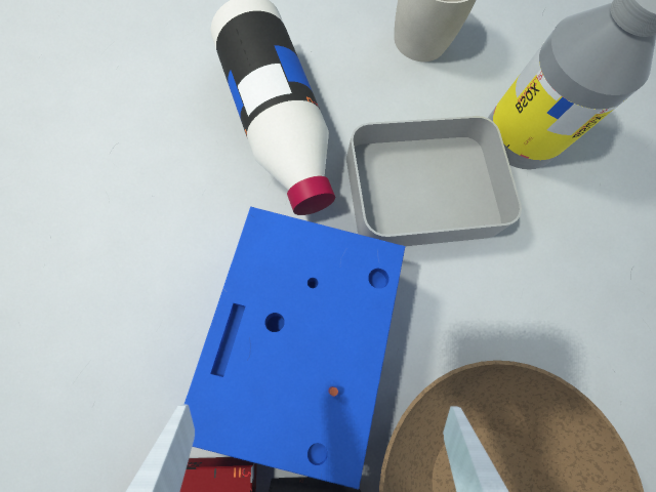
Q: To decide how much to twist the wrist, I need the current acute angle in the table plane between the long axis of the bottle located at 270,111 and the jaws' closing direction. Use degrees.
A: Approximately 69 degrees.
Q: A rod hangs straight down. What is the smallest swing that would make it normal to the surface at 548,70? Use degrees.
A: Approximately 90 degrees.
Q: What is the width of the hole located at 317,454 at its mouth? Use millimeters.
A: Approximately 10mm.
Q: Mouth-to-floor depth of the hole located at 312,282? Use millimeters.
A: Approximately 11mm.
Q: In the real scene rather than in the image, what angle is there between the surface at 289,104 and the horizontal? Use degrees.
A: Approximately 7 degrees.
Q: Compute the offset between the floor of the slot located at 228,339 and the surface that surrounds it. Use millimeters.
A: Approximately 6mm.
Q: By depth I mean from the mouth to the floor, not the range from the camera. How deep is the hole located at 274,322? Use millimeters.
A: Approximately 15mm.
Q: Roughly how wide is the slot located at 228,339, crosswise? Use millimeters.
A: Approximately 7mm.
